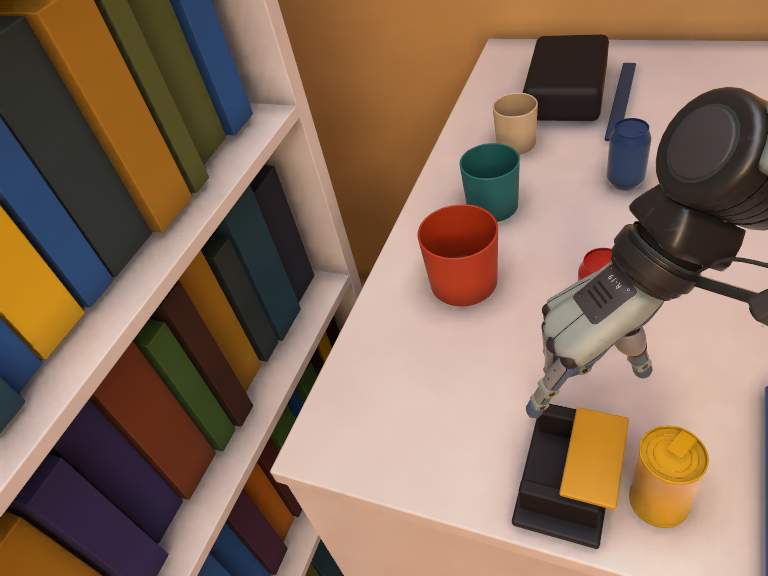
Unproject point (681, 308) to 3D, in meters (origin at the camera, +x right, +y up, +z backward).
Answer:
(0.344, -0.024, -0.744)

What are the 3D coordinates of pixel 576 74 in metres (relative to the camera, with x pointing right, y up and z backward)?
(0.300, 0.333, -1.003)

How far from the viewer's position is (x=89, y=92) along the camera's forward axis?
555 mm

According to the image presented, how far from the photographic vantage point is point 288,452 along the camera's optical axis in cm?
70.6

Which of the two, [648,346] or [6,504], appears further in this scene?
[648,346]

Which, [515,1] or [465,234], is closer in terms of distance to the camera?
[465,234]

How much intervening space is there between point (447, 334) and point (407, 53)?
781 millimetres

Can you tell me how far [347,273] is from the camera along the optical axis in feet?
3.379

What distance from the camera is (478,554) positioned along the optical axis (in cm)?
66.8

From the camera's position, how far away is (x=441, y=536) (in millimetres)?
667

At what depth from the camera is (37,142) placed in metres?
0.530

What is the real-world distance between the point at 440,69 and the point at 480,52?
0.096 m

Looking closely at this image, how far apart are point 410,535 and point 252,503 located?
12.56 inches

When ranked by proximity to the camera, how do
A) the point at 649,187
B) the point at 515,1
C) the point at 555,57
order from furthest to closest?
the point at 515,1
the point at 555,57
the point at 649,187

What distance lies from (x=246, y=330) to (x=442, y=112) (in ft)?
2.506

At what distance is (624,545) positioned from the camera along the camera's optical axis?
0.580m

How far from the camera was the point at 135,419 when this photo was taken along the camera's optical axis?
68.9cm

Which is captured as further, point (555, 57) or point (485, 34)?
point (485, 34)

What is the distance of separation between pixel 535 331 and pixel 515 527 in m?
0.237

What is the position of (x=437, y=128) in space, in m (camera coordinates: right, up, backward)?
(0.121, 0.360, -1.452)

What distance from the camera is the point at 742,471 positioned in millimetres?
606

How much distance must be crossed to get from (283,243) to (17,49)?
46.6cm

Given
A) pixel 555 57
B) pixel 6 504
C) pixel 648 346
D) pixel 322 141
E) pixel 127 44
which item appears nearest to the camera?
pixel 6 504
